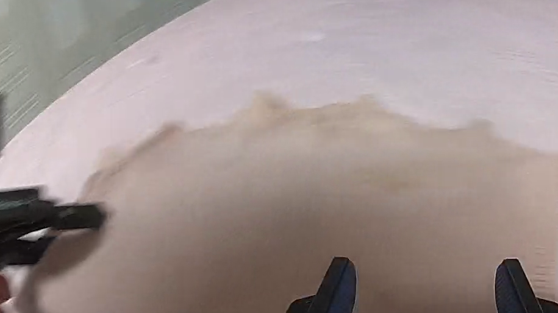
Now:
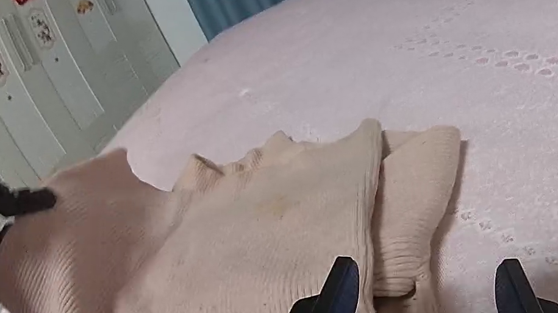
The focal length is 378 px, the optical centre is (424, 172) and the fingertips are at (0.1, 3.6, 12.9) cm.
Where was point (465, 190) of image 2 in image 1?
out of view
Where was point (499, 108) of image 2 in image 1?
out of view
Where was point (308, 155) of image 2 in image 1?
[411, 134]
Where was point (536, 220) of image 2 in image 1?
out of view
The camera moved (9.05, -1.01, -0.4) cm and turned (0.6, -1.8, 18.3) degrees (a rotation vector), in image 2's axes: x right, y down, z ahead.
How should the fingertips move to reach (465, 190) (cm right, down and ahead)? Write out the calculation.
In image 1: out of view, so can't triangulate
Depth ≈ 23.9 cm
Right of the camera = (x - centre x) × depth / focal length = (465 - 424) × 23.9 / 378 = 2.6 cm
Down from the camera = (y - centre y) × depth / focal length = (190 - 172) × 23.9 / 378 = 1.1 cm
From the fingertips = (right, down, depth) - fingertips = (2.6, 1.1, 23.9) - (0.1, 3.6, 12.9) = (2.5, -2.5, 11.0) cm
Would the fingertips close on that exact spot? no
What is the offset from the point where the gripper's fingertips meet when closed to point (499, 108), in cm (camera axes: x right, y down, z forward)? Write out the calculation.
In image 1: out of view, so can't triangulate
Depth ≈ 30.3 cm
Right of the camera ≈ 6.1 cm
Down from the camera ≈ -5.3 cm
From the fingertips = (right, down, depth) - fingertips = (6.1, -5.3, 30.3) - (0.1, 3.6, 12.9) = (6.0, -8.9, 17.4) cm
Would the fingertips close on that exact spot? no
